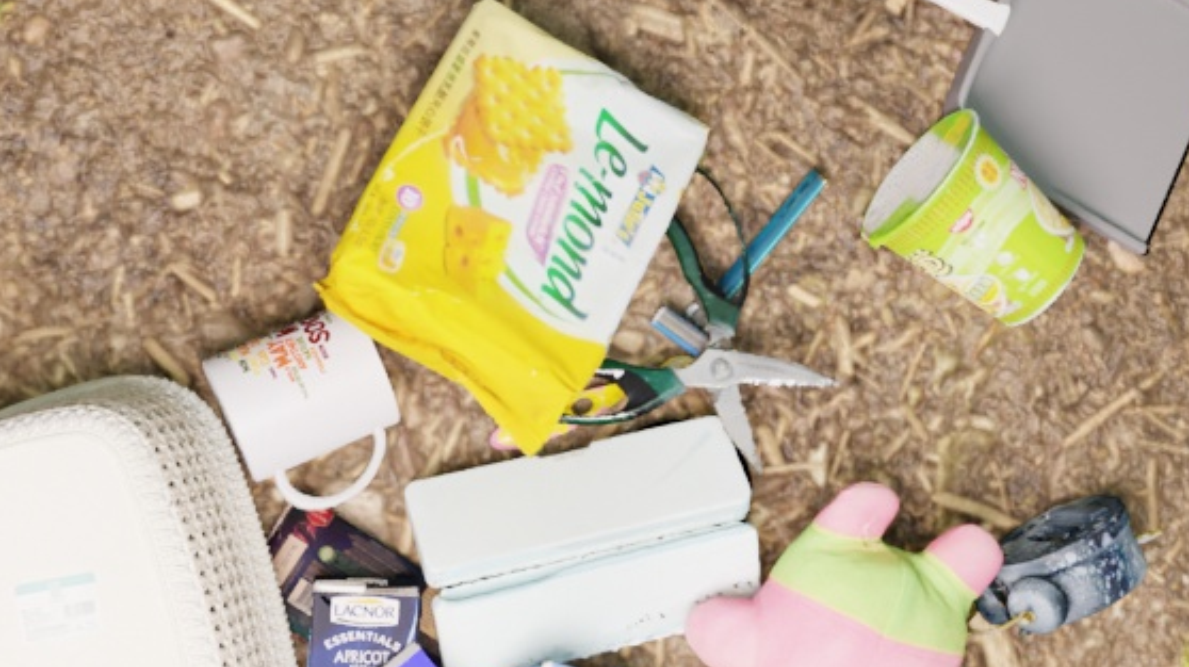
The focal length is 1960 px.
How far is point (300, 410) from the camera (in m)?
1.081
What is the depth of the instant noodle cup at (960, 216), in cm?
118.6
